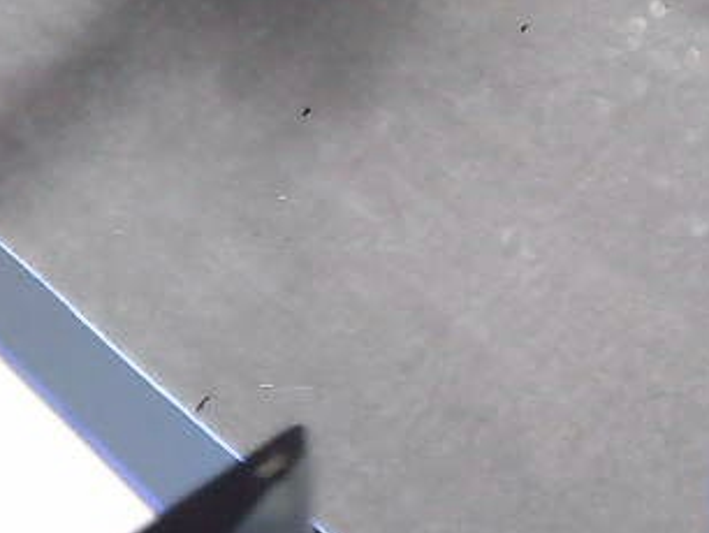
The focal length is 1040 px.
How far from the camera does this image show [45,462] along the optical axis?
1.743 feet

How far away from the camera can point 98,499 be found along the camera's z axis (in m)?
0.516

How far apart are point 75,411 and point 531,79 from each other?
0.278 metres

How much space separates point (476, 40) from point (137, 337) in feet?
0.747

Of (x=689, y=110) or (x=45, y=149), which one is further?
(x=45, y=149)

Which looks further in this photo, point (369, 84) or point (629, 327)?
point (369, 84)

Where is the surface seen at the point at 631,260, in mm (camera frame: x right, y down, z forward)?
(128, -3, 474)

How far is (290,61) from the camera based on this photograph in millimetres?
571

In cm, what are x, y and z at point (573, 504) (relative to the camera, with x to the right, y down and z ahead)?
(9.5, 10.4, 44.7)

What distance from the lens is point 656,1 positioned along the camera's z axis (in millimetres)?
513

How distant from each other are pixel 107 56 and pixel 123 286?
13.9cm

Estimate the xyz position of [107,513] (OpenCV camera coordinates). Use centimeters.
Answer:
(-11.3, 11.5, 51.3)

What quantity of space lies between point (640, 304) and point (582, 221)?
50 mm

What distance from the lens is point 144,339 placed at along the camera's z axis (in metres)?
0.542

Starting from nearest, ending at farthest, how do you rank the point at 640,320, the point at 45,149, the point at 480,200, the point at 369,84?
the point at 640,320 → the point at 480,200 → the point at 369,84 → the point at 45,149

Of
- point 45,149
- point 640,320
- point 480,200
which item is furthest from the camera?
point 45,149

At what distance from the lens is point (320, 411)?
1.637 feet

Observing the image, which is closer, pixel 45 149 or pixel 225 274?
pixel 225 274

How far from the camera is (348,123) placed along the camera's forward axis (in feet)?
1.794

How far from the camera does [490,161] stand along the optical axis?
514 mm

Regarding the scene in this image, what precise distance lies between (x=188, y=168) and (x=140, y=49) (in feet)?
0.275

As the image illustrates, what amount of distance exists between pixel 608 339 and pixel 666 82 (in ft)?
0.439

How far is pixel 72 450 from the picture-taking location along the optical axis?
0.529m
